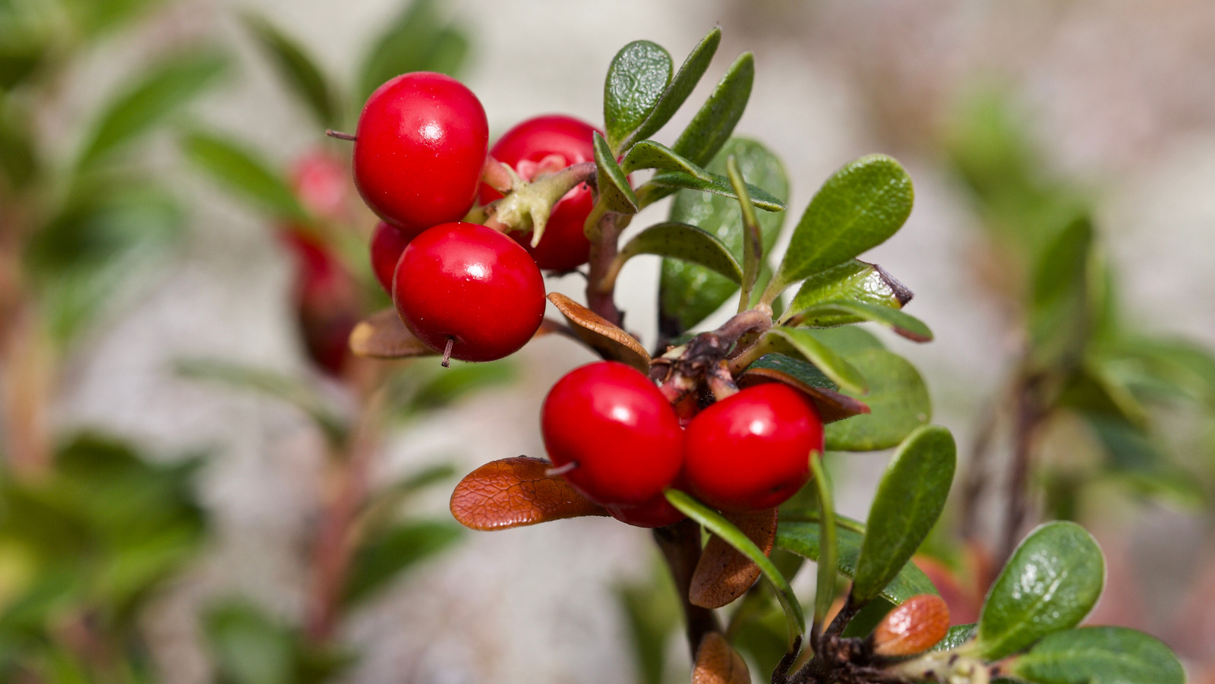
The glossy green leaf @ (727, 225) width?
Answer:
0.3 in
